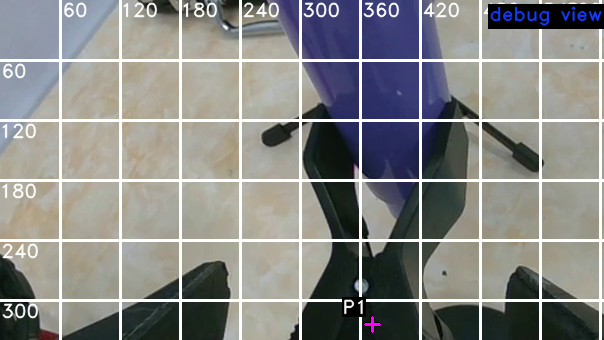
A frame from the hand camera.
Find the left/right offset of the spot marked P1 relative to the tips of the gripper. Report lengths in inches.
0.1 right
